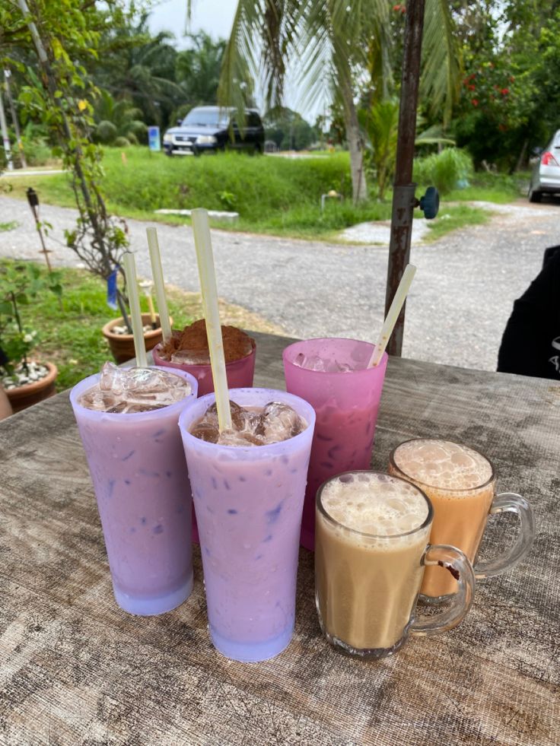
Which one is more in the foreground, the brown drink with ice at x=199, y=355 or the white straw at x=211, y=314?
white straw
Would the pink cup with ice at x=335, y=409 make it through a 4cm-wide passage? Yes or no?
no
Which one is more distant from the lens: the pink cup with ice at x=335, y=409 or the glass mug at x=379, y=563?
pink cup with ice
